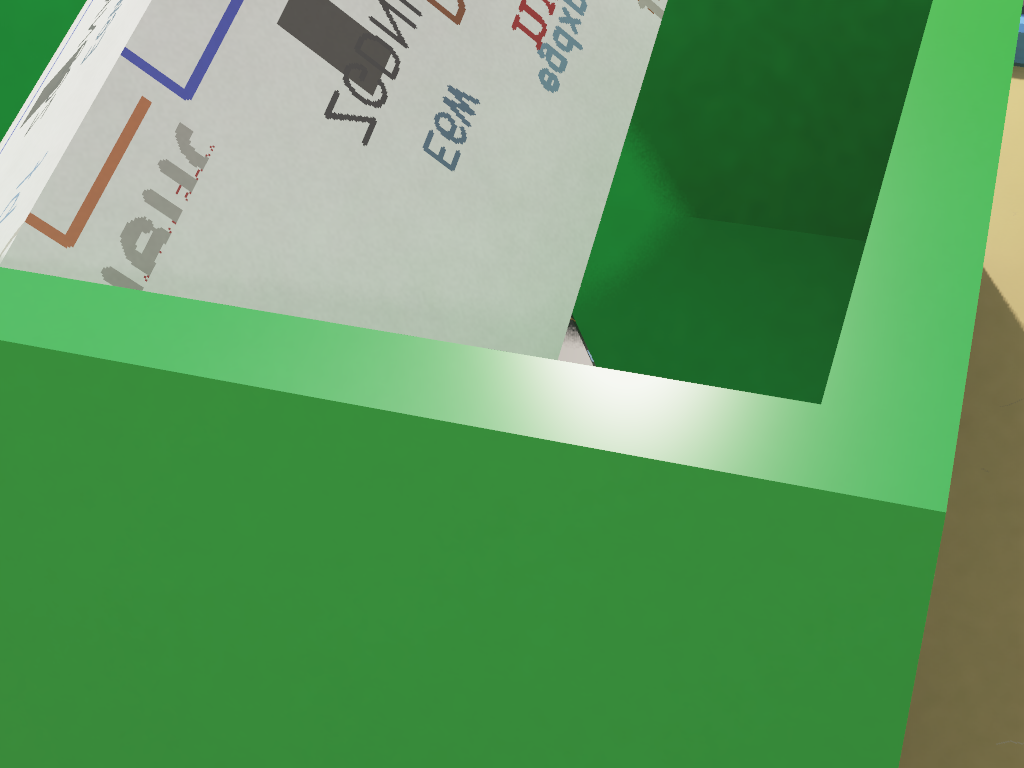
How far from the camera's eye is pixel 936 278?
0.150m

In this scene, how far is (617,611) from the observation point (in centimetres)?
13.8

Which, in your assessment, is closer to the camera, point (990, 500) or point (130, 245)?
point (130, 245)

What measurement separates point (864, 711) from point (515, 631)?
3.2 cm

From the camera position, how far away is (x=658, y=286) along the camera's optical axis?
0.371 meters

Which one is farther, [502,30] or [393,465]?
[502,30]

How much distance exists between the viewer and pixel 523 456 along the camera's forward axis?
132 millimetres

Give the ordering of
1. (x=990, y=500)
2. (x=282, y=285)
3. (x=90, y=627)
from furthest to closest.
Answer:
(x=990, y=500) → (x=282, y=285) → (x=90, y=627)

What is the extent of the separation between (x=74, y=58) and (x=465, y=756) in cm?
13.1

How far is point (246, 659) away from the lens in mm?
159

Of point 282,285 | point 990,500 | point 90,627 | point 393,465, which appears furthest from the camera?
point 990,500

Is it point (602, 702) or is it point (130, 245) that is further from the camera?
point (130, 245)

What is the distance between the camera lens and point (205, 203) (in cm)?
19.0

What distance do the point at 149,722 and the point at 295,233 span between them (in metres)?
0.064

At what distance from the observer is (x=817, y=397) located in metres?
0.333

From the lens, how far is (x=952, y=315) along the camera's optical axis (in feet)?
0.473

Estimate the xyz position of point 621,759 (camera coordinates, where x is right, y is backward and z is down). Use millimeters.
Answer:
(11, -149, 37)

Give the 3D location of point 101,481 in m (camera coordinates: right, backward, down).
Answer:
(-0.040, -0.151, 0.010)

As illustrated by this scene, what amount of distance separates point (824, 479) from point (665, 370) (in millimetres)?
218

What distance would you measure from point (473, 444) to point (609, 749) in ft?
0.121

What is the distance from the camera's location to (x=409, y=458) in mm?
136

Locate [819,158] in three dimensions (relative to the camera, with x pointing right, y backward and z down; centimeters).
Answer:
(7.6, -37.9, -5.6)

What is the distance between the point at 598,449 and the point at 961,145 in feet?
0.229
